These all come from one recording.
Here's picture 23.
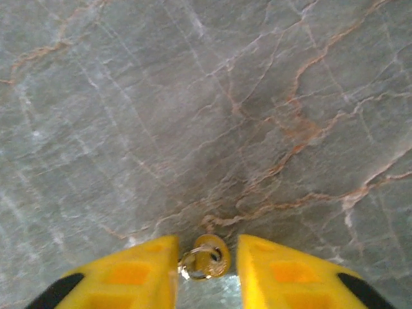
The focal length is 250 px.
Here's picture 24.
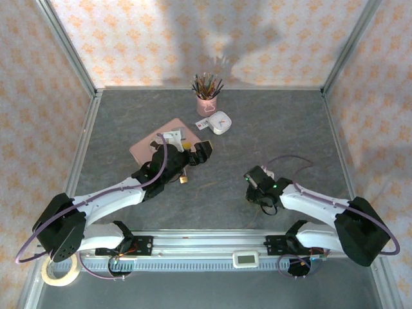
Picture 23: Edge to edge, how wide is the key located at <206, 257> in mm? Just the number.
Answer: 19
